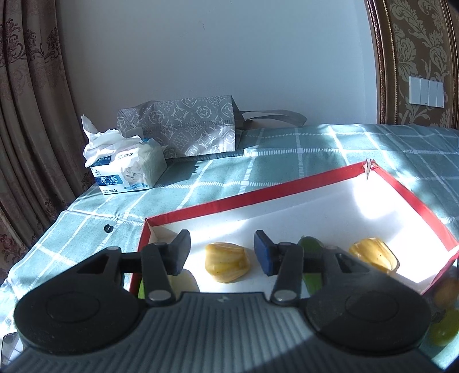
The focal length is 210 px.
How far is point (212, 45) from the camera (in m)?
0.61
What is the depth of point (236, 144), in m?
0.44
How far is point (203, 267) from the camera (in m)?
0.21
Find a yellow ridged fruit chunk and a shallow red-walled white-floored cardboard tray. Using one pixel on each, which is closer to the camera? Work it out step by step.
Yellow ridged fruit chunk: at (227, 265), depth ~ 18.2 cm
Shallow red-walled white-floored cardboard tray: at (258, 196), depth ~ 25.8 cm
Compare the depths: 18.2 < 25.8
Closer to the camera: yellow ridged fruit chunk
